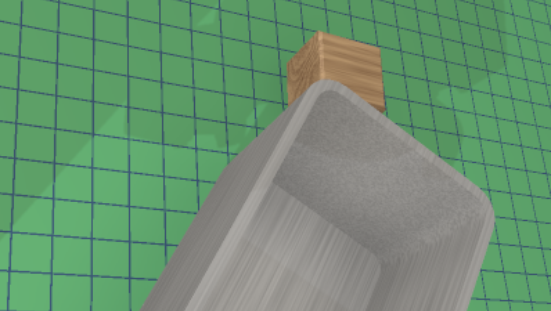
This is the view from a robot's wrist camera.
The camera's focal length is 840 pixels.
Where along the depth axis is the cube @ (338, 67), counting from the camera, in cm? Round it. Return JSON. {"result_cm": 38}
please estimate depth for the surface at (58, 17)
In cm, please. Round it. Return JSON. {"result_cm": 36}
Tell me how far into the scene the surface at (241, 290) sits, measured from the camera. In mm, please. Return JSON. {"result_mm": 343}
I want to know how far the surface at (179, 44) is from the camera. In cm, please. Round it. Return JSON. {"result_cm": 38}
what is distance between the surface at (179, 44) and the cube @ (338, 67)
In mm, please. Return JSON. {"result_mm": 72}
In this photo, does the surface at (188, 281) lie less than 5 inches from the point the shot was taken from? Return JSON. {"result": false}
